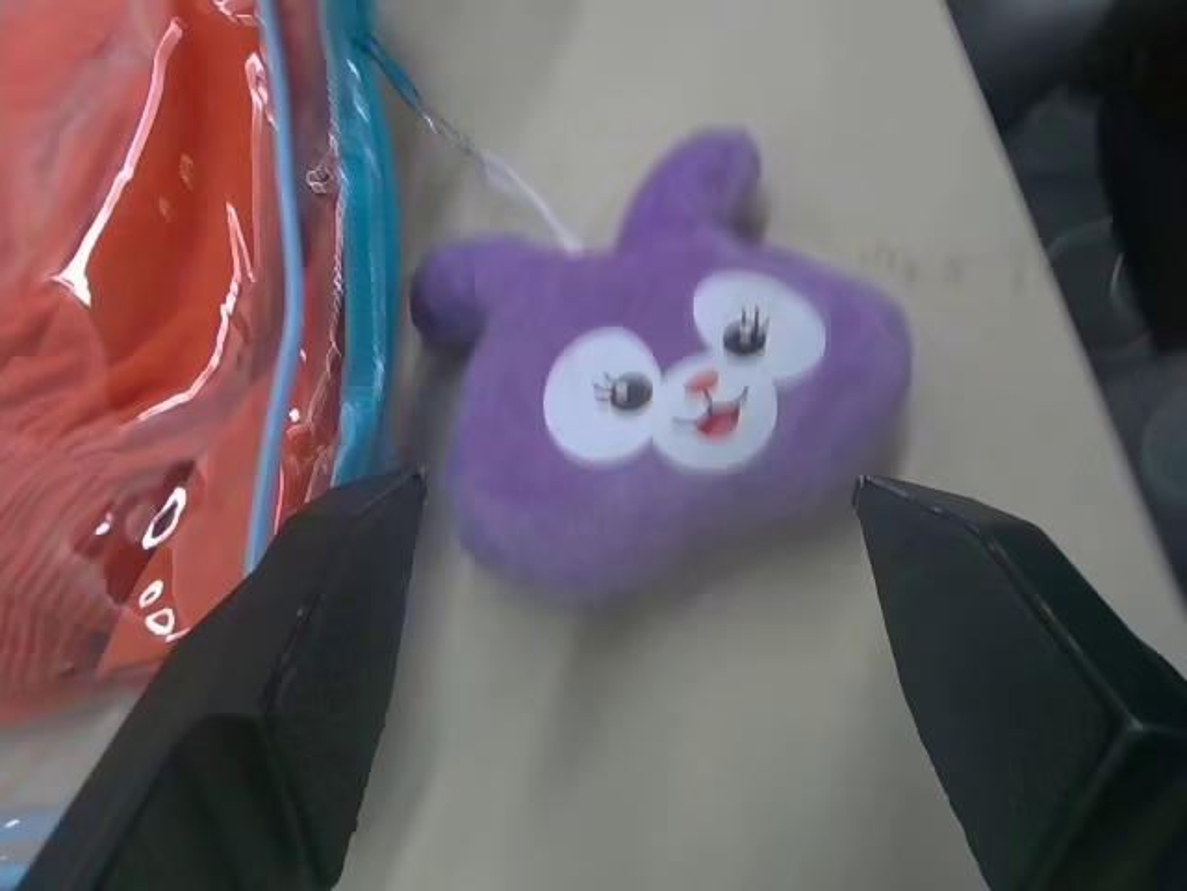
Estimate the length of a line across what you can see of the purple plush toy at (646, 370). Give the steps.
True size: about 9.1 cm
Edges: (449, 458), (854, 279)
Size in pixels = sqrt((854 - 449)^2 + (458 - 279)^2) = 443 px
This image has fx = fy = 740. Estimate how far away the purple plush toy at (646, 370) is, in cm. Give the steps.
Distance from the camera = focal length * true size / size in pixels = 740 * 9.1 / 443 = 15.2 cm
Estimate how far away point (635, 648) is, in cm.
16.5
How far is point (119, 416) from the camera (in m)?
0.162
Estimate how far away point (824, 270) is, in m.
0.149
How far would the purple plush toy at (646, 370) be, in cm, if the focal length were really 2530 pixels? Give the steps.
Distance from the camera = focal length * true size / size in pixels = 2530 * 9.1 / 443 = 52.0 cm
